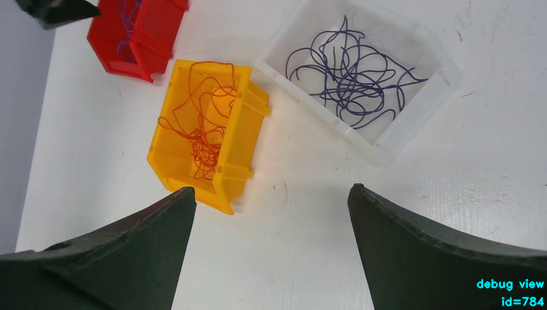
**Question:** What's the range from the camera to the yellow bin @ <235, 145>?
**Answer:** 34.2 centimetres.

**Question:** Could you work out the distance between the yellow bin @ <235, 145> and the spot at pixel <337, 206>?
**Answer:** 14.5 centimetres.

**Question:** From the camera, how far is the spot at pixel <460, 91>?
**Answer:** 29.6 centimetres.

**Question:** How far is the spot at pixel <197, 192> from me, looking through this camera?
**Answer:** 37.3 centimetres.

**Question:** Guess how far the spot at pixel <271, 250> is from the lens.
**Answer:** 35.9 centimetres.

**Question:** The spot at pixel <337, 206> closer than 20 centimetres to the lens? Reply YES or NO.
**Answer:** NO.

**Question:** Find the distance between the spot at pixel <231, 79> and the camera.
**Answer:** 34.4 centimetres.

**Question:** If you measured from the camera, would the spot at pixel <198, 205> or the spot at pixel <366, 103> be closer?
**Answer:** The spot at pixel <366, 103>.

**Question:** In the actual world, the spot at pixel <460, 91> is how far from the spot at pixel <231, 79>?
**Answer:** 26.1 centimetres.

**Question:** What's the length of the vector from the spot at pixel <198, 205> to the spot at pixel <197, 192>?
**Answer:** 4.9 centimetres.

